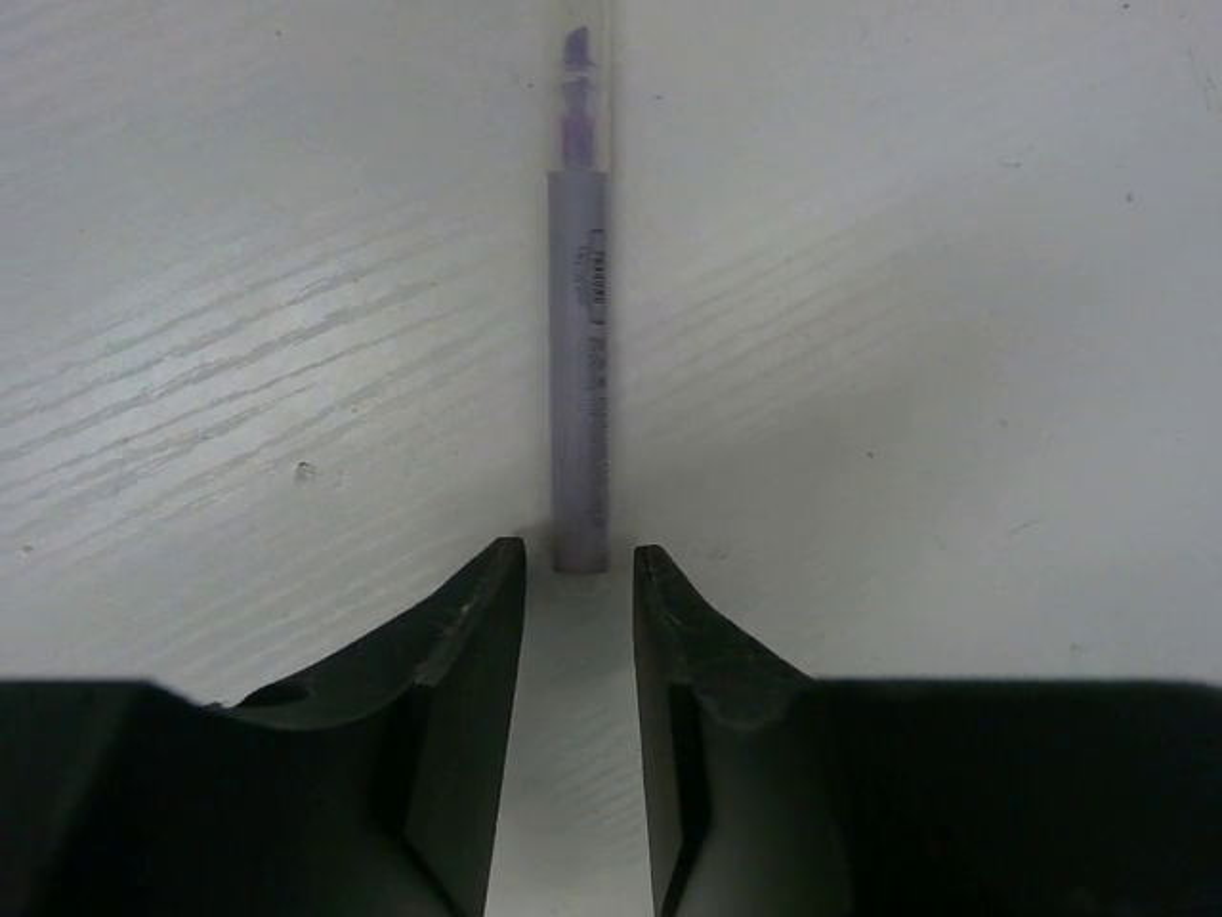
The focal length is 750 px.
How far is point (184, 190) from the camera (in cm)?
12.7
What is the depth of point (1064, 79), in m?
0.144
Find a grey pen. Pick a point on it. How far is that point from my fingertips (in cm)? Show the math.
Where the fingertips would meet: pixel (576, 555), depth: about 14.9 cm
Grey pen: pixel (579, 363), depth: about 13.8 cm
Ahead = object depth - fingertip depth = 13.8 - 14.9 = -1.1 cm
Right of the fingertips: about 0.1 cm
Down from the fingertips: about -3.7 cm
Straight-line distance = sqrt(ahead^2 + right^2 + down^2) = sqrt((-1.1)^2 + 0.1^2 + (-3.7)^2) = 3.9 cm
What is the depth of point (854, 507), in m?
0.151
